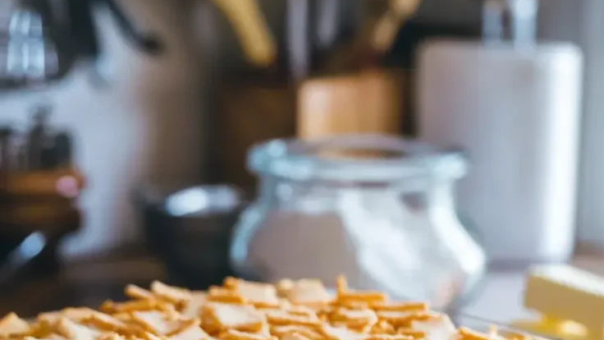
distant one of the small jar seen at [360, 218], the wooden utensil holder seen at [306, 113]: the wooden utensil holder
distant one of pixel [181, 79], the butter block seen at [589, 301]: pixel [181, 79]
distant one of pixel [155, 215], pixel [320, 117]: pixel [320, 117]
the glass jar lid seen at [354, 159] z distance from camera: 1.131 m
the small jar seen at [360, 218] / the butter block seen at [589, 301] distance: 0.194 m
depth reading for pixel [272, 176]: 1.140 m
